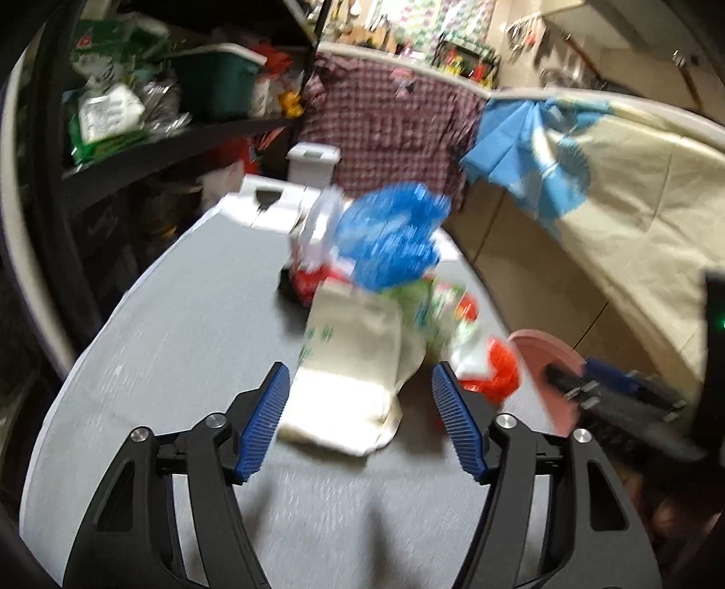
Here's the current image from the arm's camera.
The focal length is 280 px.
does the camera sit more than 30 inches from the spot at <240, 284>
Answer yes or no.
no
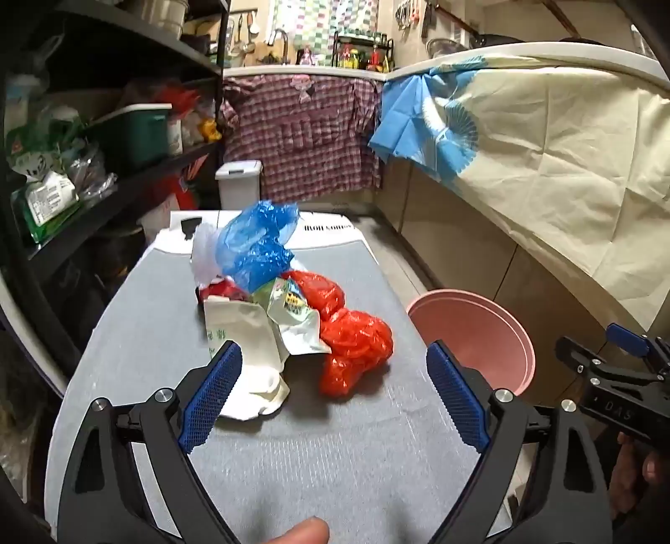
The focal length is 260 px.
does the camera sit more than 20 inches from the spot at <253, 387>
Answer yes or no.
no
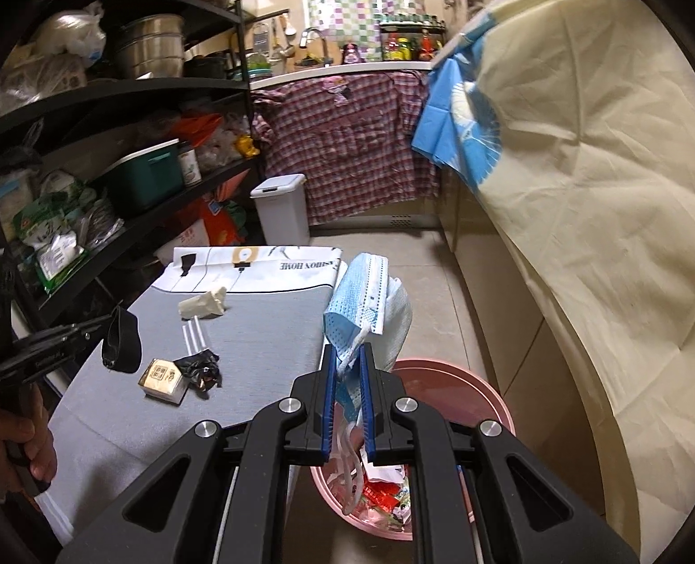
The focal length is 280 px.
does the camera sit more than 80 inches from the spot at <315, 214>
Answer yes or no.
no
